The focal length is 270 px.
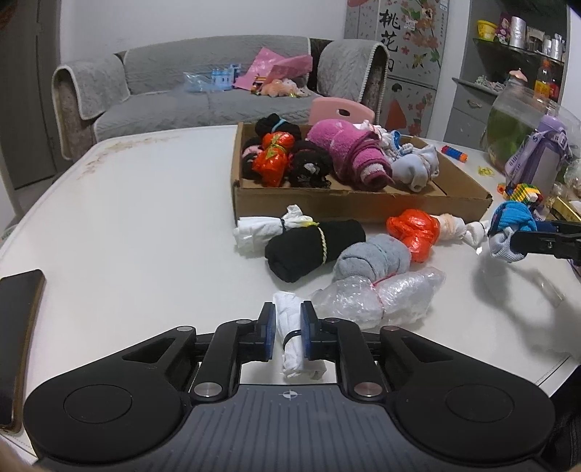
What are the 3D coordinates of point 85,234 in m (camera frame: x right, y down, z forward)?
(-0.228, -0.015, 0.242)

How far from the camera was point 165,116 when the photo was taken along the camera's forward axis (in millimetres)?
987

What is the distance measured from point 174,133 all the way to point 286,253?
0.439 metres

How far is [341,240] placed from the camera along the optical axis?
0.221 metres

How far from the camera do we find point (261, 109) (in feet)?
3.456

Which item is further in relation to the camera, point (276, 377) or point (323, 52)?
point (323, 52)

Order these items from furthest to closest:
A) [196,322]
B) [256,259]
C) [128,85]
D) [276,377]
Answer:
[128,85], [256,259], [196,322], [276,377]

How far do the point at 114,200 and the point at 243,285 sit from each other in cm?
22.4

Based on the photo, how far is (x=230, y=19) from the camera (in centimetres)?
120.0

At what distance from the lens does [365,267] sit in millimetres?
192

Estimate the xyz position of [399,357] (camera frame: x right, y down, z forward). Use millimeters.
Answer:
(33, 33, 72)

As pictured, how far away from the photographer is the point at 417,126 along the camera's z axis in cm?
140.8

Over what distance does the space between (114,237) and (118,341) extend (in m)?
0.130

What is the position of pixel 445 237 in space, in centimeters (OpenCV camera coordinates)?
(17.0, -1.1, 26.2)

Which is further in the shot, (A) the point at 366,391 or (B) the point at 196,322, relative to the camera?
(B) the point at 196,322

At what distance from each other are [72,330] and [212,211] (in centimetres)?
18.7

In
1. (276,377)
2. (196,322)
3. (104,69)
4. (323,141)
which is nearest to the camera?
(276,377)

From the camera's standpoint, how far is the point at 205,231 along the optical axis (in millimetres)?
259

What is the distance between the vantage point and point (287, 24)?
1285 mm

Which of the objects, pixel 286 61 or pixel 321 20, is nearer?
pixel 286 61

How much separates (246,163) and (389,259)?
21.4 cm

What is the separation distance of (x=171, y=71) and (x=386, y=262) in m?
1.654

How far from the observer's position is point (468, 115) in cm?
108.2
